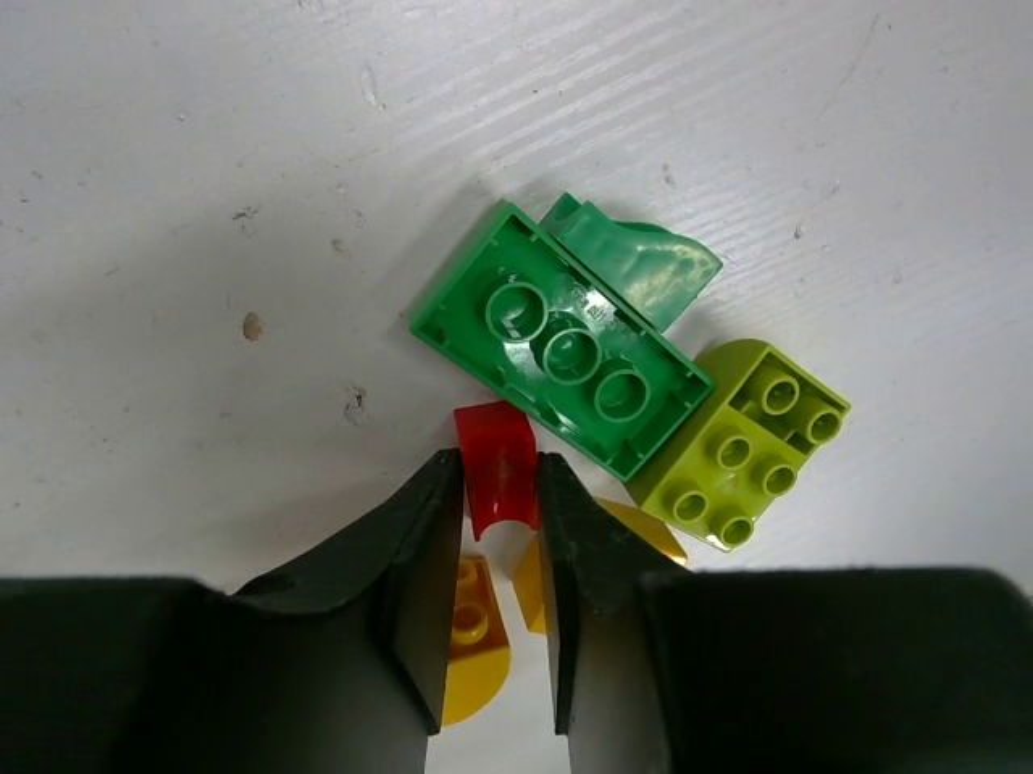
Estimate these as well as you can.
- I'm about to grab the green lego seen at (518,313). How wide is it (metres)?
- 0.029 m
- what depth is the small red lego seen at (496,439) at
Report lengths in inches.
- 5.4 in
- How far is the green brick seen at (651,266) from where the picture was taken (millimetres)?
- 124 mm
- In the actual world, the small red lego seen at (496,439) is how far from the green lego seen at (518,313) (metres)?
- 0.028 m
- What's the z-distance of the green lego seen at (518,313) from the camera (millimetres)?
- 128 mm
